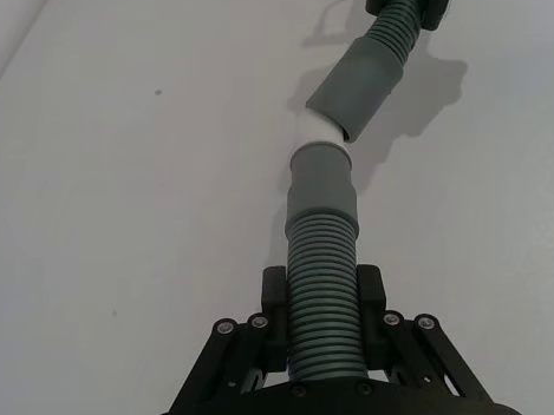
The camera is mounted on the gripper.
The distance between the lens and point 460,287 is 204 millimetres.
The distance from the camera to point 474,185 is 239 millimetres.
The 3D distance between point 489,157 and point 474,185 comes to 23 millimetres.
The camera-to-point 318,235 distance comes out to 156 millimetres.
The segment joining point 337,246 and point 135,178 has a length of 165 millimetres.
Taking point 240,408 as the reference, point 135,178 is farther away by 178 millimetres.
